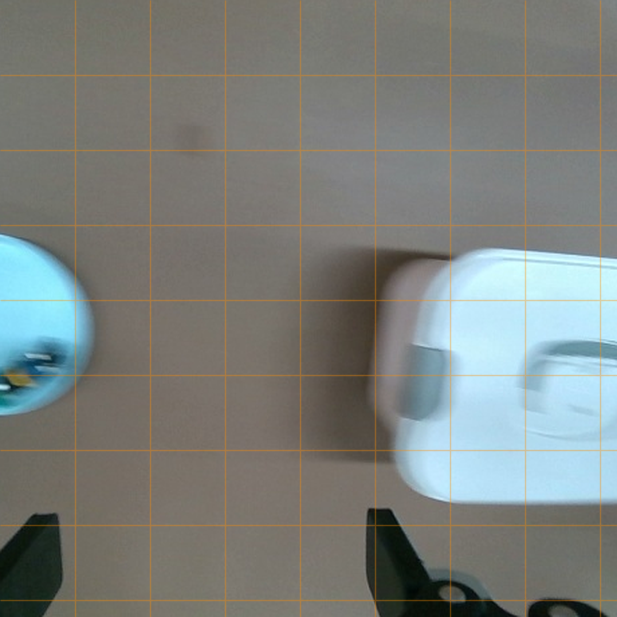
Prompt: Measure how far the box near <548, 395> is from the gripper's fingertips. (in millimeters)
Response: 413mm.

